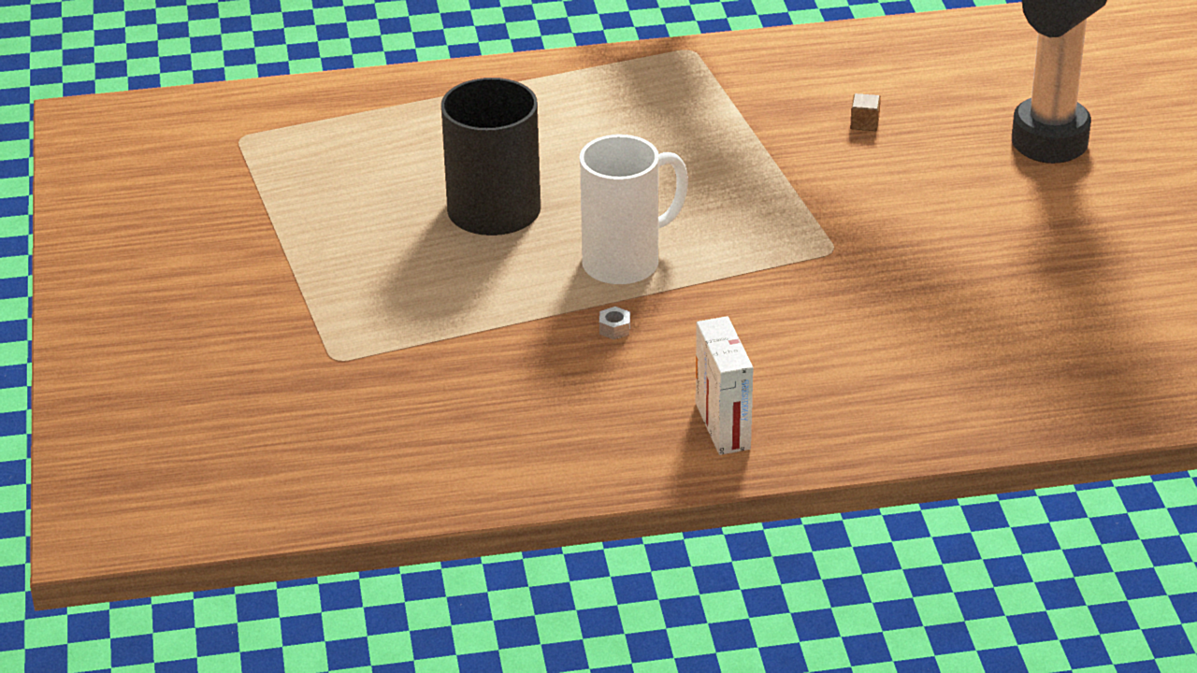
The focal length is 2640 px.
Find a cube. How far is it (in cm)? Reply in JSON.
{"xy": [865, 112], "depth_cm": 249.8}
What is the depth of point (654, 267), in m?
2.334
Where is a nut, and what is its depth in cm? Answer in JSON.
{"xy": [614, 322], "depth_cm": 225.8}
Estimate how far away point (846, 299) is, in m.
2.303
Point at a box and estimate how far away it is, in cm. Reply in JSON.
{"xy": [724, 385], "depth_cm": 209.6}
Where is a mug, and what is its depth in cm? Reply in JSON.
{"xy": [624, 207], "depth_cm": 227.2}
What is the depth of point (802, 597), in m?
3.355
